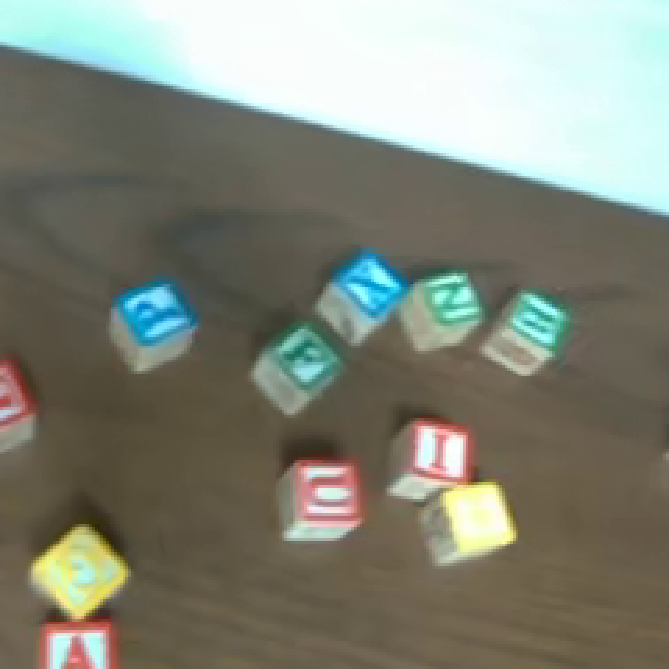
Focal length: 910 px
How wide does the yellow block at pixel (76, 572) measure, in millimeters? 31 millimeters
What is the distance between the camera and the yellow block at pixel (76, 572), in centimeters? 38.3 centimeters
